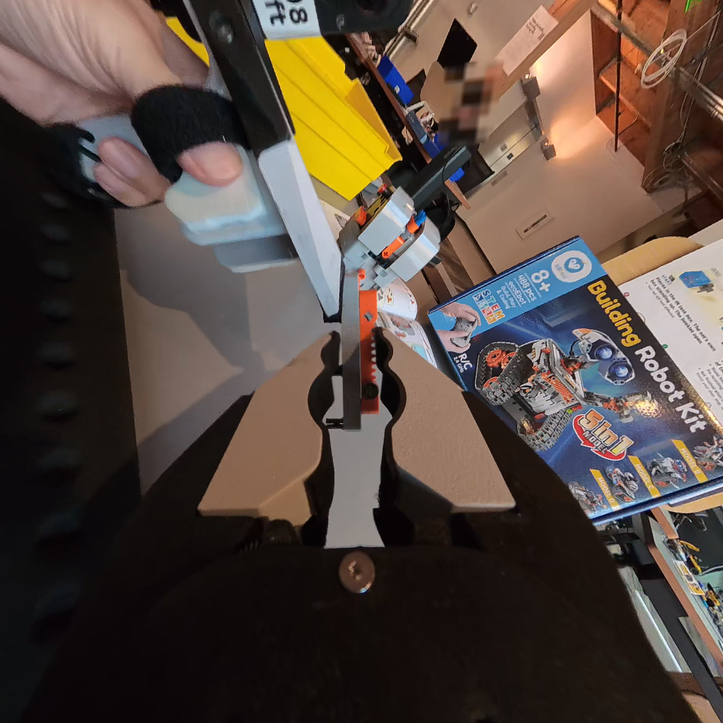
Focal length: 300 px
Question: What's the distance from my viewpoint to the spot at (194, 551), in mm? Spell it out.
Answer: Fifty-seven millimetres.

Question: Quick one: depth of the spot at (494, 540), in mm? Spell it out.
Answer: Fifty-eight millimetres.

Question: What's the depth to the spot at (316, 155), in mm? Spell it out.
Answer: Four hundred fifteen millimetres.

